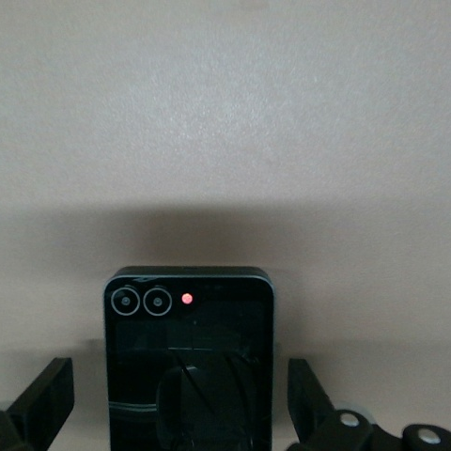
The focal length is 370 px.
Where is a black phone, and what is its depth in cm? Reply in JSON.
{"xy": [189, 329], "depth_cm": 14.2}
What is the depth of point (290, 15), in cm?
14.3
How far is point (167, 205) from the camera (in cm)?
15.5
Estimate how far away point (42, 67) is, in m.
0.147
